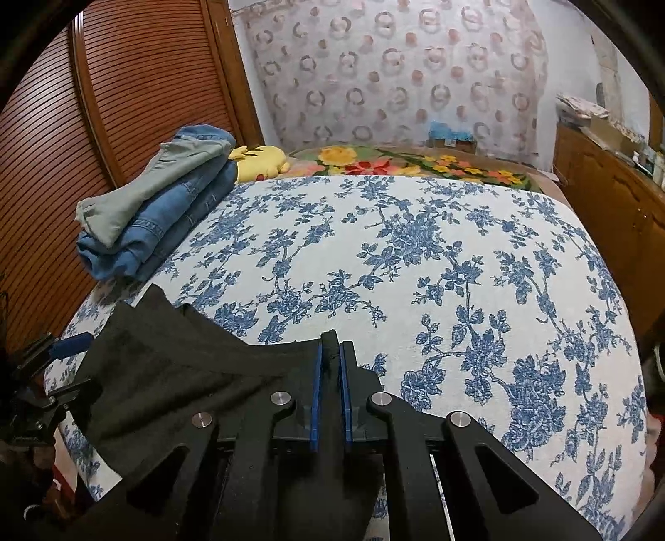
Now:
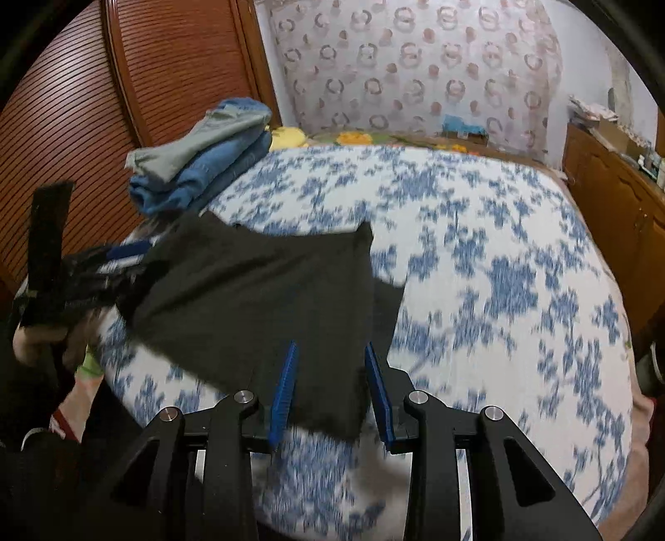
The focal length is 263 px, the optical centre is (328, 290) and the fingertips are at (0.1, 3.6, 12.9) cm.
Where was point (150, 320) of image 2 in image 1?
[99, 444]
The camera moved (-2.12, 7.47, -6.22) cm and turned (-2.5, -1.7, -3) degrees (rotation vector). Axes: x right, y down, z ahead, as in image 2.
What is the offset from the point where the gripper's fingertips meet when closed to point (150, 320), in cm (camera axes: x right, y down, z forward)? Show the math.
Match in image 1: (99, 444)
Lens distortion: too large to triangulate
Estimated depth ≈ 19.3 cm
Right of the camera ≈ -15.8 cm
Down from the camera ≈ 2.7 cm
From the fingertips = (right, down, depth) - fingertips = (-15.8, 2.7, 19.3) - (0.1, 3.6, 12.9) = (-15.9, -0.9, 6.4) cm
Between the fingers? no
